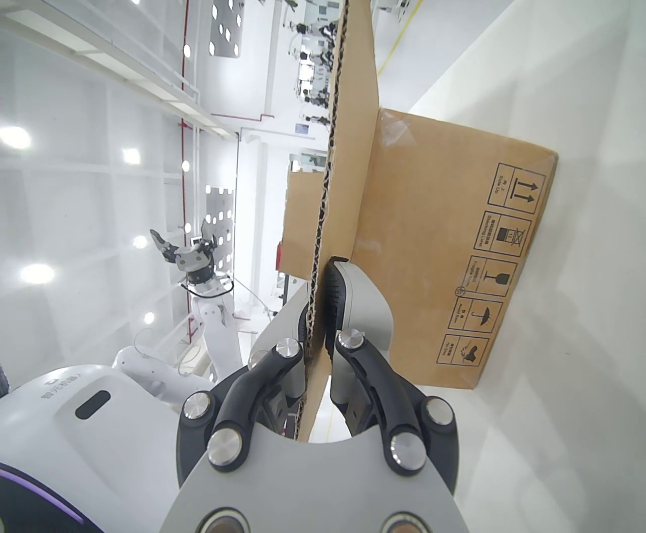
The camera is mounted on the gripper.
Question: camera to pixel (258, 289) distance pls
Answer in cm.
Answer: About 666.1 centimeters from the camera.

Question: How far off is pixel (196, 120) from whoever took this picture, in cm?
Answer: The camera is 515.3 centimeters from pixel (196, 120).

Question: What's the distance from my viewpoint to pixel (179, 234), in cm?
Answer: I'd say 576.1 centimeters.

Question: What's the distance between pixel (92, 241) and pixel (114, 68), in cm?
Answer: My estimate is 267.2 centimeters.

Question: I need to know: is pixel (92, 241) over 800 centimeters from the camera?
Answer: nope

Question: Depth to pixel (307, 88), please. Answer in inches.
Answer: Estimated at 185.2 inches.

